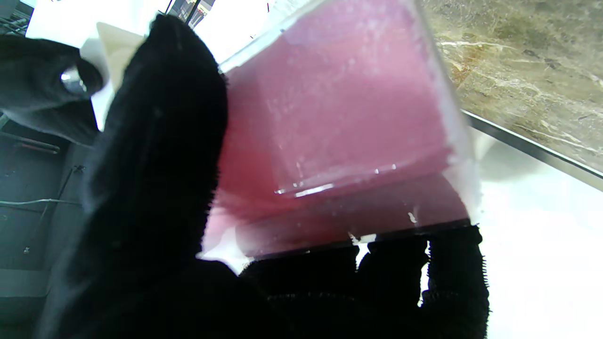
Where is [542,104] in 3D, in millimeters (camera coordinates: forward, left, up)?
(273, -256, 74)

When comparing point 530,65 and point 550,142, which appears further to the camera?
point 550,142

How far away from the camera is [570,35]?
0.172 metres

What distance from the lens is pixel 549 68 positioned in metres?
0.215

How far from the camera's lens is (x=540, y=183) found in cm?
42.4

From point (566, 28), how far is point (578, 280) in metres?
0.384

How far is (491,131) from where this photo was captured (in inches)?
18.70

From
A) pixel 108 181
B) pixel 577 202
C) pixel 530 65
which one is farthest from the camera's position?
pixel 577 202

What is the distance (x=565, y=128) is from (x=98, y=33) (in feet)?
1.414

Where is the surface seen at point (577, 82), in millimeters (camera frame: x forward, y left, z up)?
(207, -224, 75)

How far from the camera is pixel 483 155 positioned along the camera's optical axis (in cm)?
49.7

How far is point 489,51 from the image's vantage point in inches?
9.90

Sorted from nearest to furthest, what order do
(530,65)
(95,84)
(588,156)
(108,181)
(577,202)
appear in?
(108,181) < (95,84) < (530,65) < (588,156) < (577,202)

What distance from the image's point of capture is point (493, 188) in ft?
1.543

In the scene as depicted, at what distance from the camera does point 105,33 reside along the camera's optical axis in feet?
0.459

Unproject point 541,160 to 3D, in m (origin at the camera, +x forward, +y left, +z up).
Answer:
(0.428, -0.398, 0.022)

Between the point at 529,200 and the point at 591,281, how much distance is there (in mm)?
134

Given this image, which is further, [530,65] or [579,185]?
[579,185]

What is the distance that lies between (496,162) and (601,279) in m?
0.221

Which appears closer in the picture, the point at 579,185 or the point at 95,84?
the point at 95,84

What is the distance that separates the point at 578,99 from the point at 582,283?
300 millimetres

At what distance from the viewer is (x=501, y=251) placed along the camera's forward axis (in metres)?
0.435

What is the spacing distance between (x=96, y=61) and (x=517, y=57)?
12.75 inches
